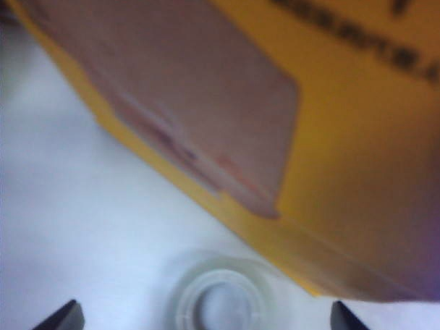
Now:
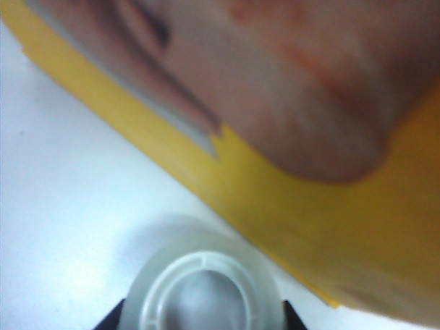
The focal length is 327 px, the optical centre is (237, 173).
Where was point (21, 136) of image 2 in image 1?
[93, 179]
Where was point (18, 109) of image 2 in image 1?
[90, 160]
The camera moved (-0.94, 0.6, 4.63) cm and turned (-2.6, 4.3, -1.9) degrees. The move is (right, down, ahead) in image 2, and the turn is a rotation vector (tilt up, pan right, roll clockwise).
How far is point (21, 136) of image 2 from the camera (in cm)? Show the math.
Same point in image 1: (93, 179)
Lens distortion: small
Without the rotation = (93, 179) rotated by (2.6, -4.3, 1.9) degrees = (63, 159)
Shift in x = 63 - 21 = 42 px
Pixels from centre = 63 - 237 = -174 px
Depth = (focal length × move right - pixels from centre × move ahead) / shift = (327 × (-0.94) - (-174) × 4.63) / 42 = (-307.38 - (-805.62)) / 42 = 498.24 / 42 = 11.9 cm
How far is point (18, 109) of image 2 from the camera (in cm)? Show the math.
Same point in image 1: (90, 160)
Lens distortion: small
Without the rotation = (90, 160) rotated by (2.6, -4.3, 1.9) degrees = (60, 139)
Shift in x = 60 - 18 = 42 px
Pixels from centre = 60 - 237 = -177 px
Depth = (focal length × move right - pixels from centre × move ahead) / shift = (327 × (-0.94) - (-177) × 4.63) / 42 = (-307.38 - (-819.51)) / 42 = 512.13 / 42 = 12.2 cm
